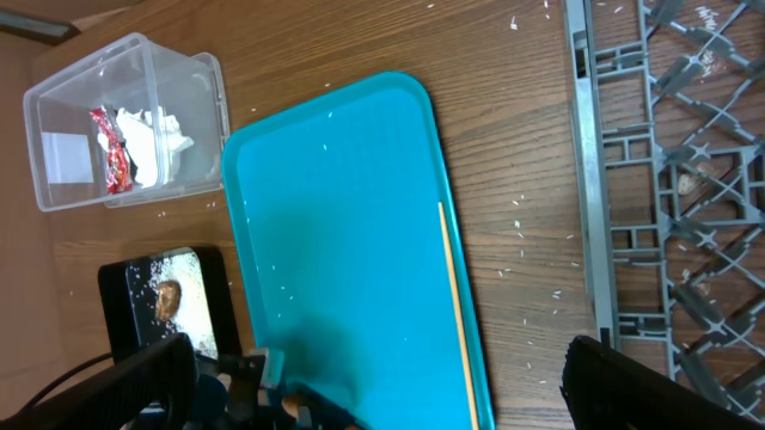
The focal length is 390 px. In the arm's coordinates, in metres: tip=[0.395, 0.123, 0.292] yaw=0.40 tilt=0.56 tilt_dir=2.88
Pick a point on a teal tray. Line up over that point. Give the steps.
Teal tray: pixel (336, 180)
Spot straight below the gripper: (524, 224)
Error right in the picture ≈ -0.208 m
Error up in the picture ≈ 0.038 m
Picture right, in the arm's axes = (cos(yaw), sin(yaw)) = (cos(0.40), sin(0.40)) = (0.921, 0.389)
Picture up, in the arm's axes = (-sin(yaw), cos(yaw)) = (-0.389, 0.921)
Move = error right · picture right + error up · picture up = -0.208 · (0.921, 0.389) + 0.038 · (-0.389, 0.921) = (-0.206, -0.046) m
Goal = tip + move = (0.395, 0.123) + (-0.206, -0.046) = (0.189, 0.077) m
Length of the move = √((-0.206)² + (-0.046)²) = 0.211 m
Already lined up (within 0.02 m)? 0.211 ≥ 0.02, so no
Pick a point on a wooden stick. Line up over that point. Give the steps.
Wooden stick: pixel (445, 232)
Spot straight below the gripper: (524, 224)
Error right in the picture ≈ -0.075 m
Error up in the picture ≈ -0.012 m
Picture right, in the arm's axes = (cos(yaw), sin(yaw)) = (cos(0.40), sin(0.40)) = (0.921, 0.389)
Picture up, in the arm's axes = (-sin(yaw), cos(yaw)) = (-0.389, 0.921)
Move = error right · picture right + error up · picture up = -0.075 · (0.921, 0.389) + (-0.012) · (-0.389, 0.921) = (-0.064, -0.040) m
Goal = tip + move = (0.395, 0.123) + (-0.064, -0.040) = (0.331, 0.083) m
Length of the move = √((-0.064)² + (-0.040)²) = 0.075 m
Already lined up (within 0.02 m)? 0.075 ≥ 0.02, so no
